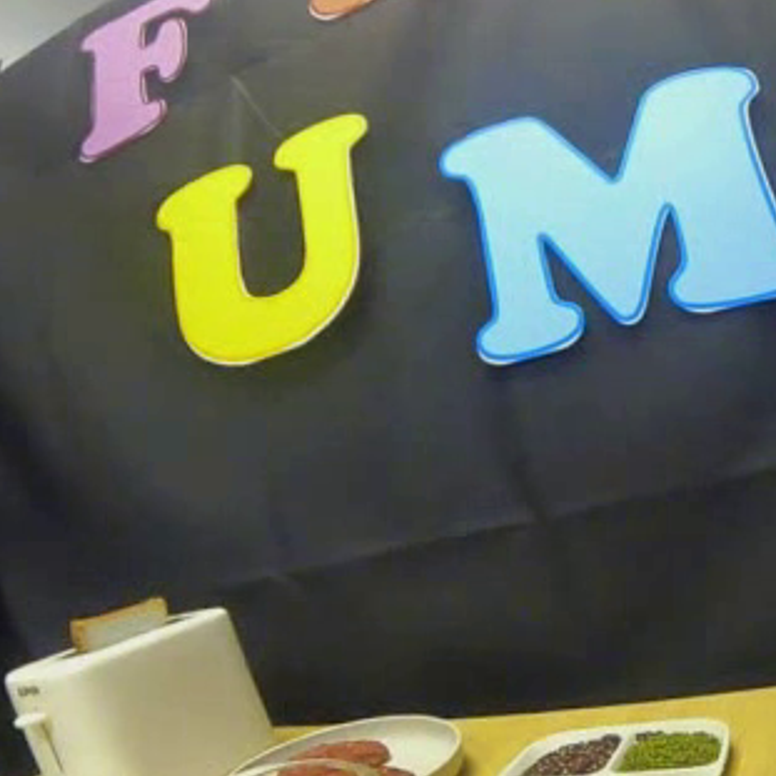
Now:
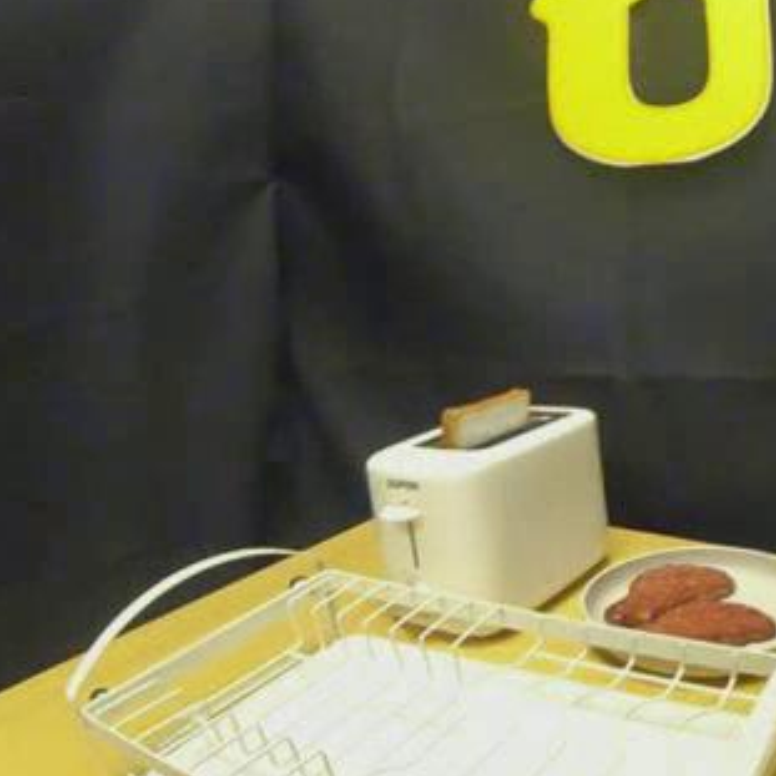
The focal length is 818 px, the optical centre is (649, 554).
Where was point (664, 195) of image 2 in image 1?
[286, 386]
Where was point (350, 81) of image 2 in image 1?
[22, 319]
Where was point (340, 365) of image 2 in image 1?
[49, 614]
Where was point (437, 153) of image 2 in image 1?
[93, 379]
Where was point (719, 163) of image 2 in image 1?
[327, 341]
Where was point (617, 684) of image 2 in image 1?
out of view
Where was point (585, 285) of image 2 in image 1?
[227, 484]
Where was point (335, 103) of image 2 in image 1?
[12, 343]
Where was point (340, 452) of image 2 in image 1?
hidden
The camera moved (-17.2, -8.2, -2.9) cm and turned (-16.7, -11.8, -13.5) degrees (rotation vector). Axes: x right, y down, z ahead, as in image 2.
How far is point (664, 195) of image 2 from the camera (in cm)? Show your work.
In image 1: (286, 386)
Lens distortion: too large to triangulate
Depth ≈ 80.7 cm
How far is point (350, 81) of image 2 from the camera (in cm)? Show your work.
In image 1: (22, 319)
Lens distortion: too large to triangulate
Depth ≈ 87.5 cm
